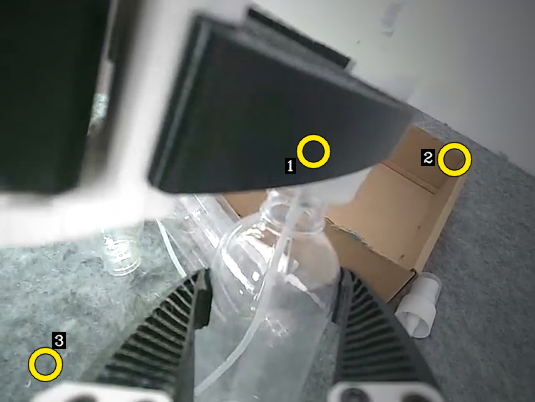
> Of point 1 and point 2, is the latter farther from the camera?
yes
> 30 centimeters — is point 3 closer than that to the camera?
yes
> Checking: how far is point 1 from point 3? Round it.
20 centimeters
